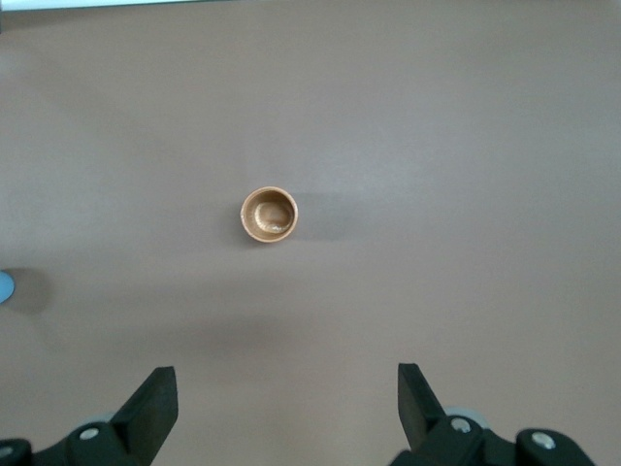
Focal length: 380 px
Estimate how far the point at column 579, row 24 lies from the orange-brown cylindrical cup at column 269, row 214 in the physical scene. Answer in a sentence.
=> The Euclidean distance from the orange-brown cylindrical cup at column 269, row 214 to the point at column 579, row 24 measures 63.5cm.
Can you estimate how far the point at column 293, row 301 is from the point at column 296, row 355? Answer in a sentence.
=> Taking depth into account, the point at column 296, row 355 and the point at column 293, row 301 are 9.9cm apart.
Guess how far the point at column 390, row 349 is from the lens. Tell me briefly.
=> The point at column 390, row 349 sits 67.6cm from the camera.
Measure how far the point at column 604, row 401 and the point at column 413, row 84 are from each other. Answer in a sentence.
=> The Euclidean distance from the point at column 604, row 401 to the point at column 413, row 84 measures 67.6cm.
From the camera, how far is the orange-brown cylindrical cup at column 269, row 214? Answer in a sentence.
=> The camera sees the orange-brown cylindrical cup at column 269, row 214 at a depth of 63.7cm.
